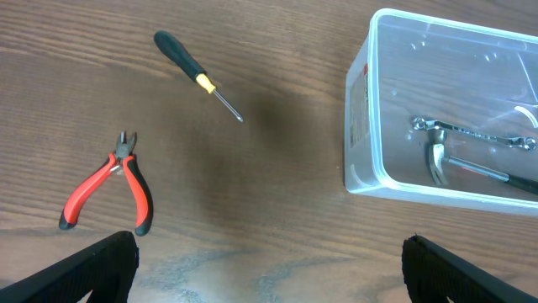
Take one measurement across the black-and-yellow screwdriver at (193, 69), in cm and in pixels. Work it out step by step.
True span: about 15.4 cm
Edge pixels: (156, 32), (242, 119)
Span in pixels = sqrt((242 - 156)^2 + (119 - 32)^2) = 122 px
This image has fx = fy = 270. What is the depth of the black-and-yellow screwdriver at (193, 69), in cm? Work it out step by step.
Distance from the camera = focal length * true span / span in pixels = 270 * 15.4 / 122 = 34.1 cm
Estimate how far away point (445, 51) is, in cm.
31.5
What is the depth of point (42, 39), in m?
0.319
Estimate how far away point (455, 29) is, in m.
0.280
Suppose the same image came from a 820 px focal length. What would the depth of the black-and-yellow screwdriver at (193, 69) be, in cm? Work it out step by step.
Distance from the camera = focal length * true span / span in pixels = 820 * 15.4 / 122 = 103.5 cm
